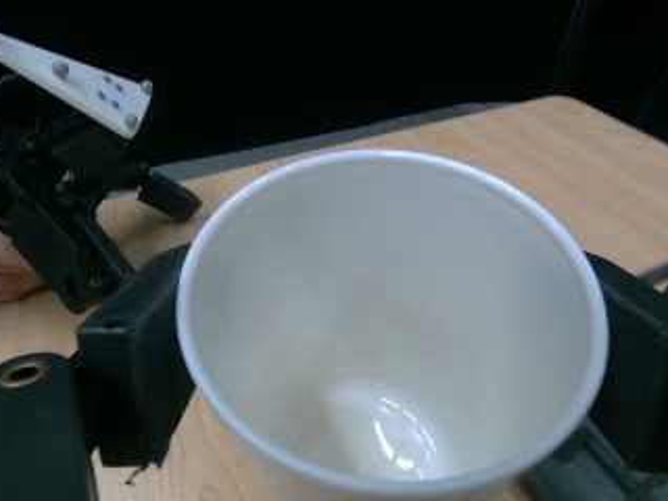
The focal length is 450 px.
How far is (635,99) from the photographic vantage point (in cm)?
128.6

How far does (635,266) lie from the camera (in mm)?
309

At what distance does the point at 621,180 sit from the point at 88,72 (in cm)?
40.3

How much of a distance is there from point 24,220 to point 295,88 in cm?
104.2

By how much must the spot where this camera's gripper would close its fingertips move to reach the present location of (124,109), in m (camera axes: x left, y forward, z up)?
(0.110, 0.108, 0.078)

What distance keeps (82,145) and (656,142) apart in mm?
485

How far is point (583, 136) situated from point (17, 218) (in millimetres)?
467

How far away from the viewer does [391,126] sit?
135.0 cm

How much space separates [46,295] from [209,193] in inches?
5.47

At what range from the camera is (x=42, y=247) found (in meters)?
0.218

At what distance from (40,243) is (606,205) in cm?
38.8

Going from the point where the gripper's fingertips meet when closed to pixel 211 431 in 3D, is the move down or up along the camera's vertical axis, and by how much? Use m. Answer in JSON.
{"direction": "down", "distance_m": 0.080}

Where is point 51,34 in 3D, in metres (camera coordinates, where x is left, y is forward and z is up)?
(0.569, 0.896, 0.435)

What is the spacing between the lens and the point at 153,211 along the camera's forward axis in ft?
1.144

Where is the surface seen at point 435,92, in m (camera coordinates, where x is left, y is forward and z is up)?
(-0.296, 1.331, 0.462)

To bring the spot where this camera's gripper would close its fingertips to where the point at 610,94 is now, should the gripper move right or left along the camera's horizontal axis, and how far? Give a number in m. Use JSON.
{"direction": "right", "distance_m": 0.791}

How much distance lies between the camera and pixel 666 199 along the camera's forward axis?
36.8cm

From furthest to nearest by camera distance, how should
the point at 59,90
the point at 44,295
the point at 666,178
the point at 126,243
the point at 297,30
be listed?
the point at 297,30 > the point at 666,178 > the point at 126,243 > the point at 44,295 > the point at 59,90

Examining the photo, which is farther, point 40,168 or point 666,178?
point 666,178

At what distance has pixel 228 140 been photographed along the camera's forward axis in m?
1.209

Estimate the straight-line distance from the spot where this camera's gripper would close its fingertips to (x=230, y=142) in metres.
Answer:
1.178

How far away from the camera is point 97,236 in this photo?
0.767 ft

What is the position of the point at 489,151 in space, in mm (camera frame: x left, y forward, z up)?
(-144, 422, 92)

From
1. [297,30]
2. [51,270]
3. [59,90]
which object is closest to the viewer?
[59,90]

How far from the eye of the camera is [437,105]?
1365 millimetres

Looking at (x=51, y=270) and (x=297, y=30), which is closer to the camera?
(x=51, y=270)

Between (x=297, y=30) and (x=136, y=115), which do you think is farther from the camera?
(x=297, y=30)
